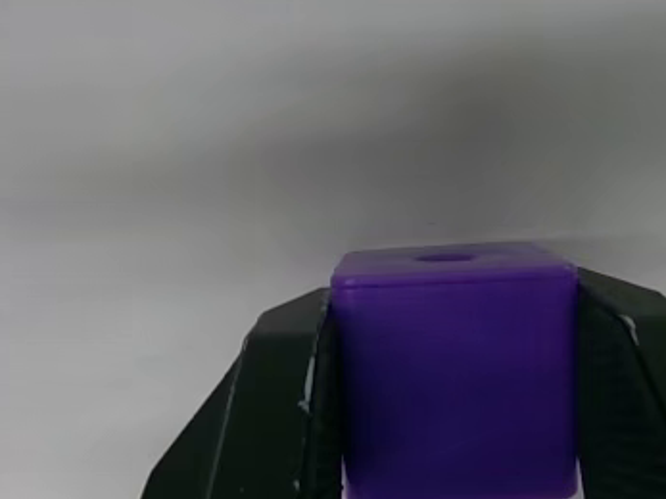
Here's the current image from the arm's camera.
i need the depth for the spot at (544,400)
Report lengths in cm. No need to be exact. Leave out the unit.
9
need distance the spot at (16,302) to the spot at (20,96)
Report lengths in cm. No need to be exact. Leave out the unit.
4
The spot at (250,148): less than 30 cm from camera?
Yep.
